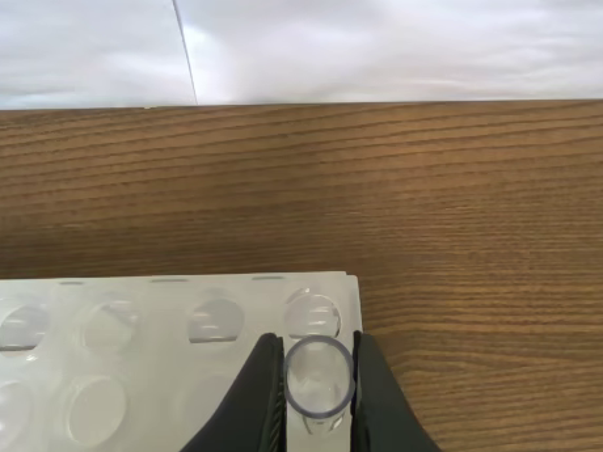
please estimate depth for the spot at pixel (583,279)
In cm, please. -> roughly 24.4 centimeters
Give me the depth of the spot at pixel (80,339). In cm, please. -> roughly 12.4 centimeters
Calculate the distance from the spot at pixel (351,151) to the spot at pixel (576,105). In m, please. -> roughly 0.178 meters
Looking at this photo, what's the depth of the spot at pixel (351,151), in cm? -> roughly 28.0 centimeters
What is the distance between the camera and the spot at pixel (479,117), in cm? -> roughly 29.8 centimeters
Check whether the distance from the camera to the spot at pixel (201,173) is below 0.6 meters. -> yes
